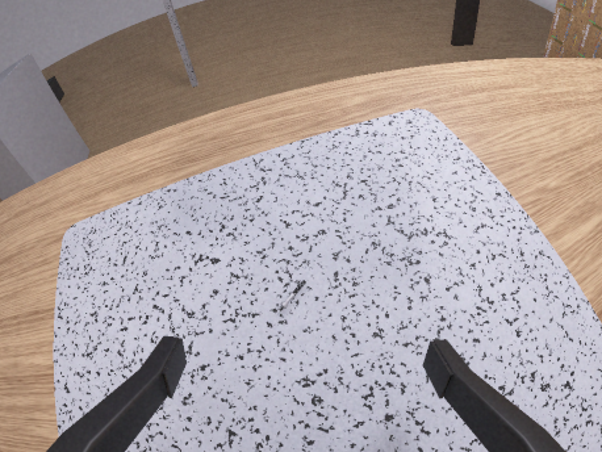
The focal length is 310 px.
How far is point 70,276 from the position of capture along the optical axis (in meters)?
0.22

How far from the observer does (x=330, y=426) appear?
147 millimetres

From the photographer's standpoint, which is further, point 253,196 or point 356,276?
point 253,196

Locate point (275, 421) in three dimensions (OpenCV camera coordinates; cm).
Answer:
(-1.3, 10.8, 15.1)

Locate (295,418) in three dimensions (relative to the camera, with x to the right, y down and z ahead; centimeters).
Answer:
(-0.2, 10.6, 15.1)

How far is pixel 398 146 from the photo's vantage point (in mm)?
265

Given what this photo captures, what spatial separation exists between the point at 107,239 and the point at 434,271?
0.853 feet

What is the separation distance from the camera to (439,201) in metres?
0.23

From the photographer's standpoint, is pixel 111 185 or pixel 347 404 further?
pixel 111 185

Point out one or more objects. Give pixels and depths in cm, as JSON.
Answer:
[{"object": "bolt", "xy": [292, 294], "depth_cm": 19.2}]

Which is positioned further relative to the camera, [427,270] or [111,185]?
[111,185]

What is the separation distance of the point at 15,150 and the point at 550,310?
1.46 metres

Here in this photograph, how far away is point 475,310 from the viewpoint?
175mm

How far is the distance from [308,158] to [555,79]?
42.8cm

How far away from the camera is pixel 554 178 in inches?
9.06

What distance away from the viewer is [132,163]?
29.6cm

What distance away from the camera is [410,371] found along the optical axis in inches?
6.30

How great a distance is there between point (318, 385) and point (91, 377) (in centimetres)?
15.6
